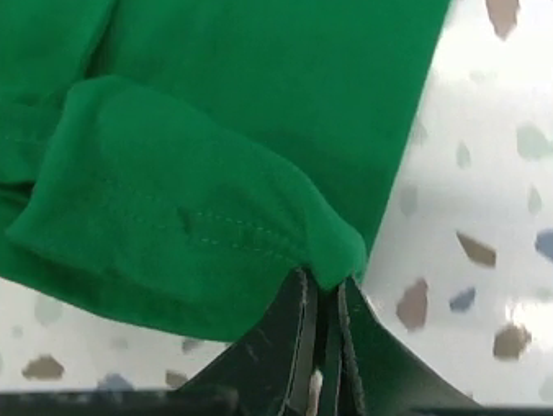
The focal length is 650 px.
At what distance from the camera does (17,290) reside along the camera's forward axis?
0.28m

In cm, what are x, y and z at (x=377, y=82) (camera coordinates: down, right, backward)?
(-4.6, 3.7, -23.5)

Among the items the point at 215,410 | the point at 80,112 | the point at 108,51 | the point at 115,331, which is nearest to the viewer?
the point at 215,410

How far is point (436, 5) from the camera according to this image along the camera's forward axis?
0.748 feet

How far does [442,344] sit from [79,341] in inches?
5.91

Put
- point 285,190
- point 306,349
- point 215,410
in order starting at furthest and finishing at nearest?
1. point 285,190
2. point 306,349
3. point 215,410

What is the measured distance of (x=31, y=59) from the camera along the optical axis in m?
0.26

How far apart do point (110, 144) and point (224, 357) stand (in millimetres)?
125

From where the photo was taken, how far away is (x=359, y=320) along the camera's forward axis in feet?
0.36

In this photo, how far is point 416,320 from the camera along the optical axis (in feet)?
0.81

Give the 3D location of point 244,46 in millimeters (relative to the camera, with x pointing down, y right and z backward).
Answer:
(-60, -12, -242)

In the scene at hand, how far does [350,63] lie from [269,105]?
0.112 ft

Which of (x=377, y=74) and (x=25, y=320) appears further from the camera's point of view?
(x=25, y=320)

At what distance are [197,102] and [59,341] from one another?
11.9 centimetres

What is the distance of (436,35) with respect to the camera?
230mm

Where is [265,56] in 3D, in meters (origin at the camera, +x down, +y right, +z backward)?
(-0.056, -0.004, -0.241)

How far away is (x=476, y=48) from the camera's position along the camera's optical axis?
0.757 feet

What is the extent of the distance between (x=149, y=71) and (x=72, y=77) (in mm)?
29

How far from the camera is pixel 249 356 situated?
0.09m

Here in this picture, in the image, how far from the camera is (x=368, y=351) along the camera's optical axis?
0.10 metres

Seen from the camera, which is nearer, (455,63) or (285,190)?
(285,190)

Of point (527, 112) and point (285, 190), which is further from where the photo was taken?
point (527, 112)

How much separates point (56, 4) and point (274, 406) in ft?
0.73
